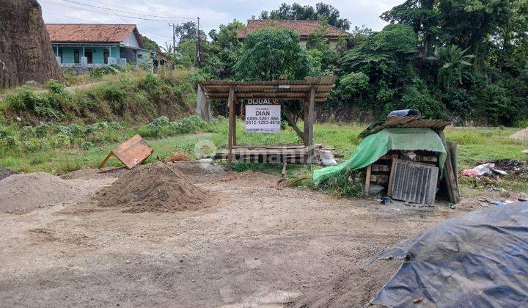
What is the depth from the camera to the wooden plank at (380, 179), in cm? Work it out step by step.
Edges: (370, 179), (388, 179)
Physical size parallel to the image plane ≈ 36.9 cm
Size in the image = 388 - 370 = 18 px
Focal length ≈ 390 px
Depth = focal length × physical size / size in the image = 390 × 36.9 / 18 = 799.5 cm
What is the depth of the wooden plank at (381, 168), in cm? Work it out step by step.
Edges: (371, 167), (389, 168)
Physical size parallel to the image plane ≈ 36.3 cm
Size in the image = √((389 - 371)² + (168 - 167)²) = 18 px
Depth = focal length × physical size / size in the image = 390 × 36.3 / 18 = 786.5 cm
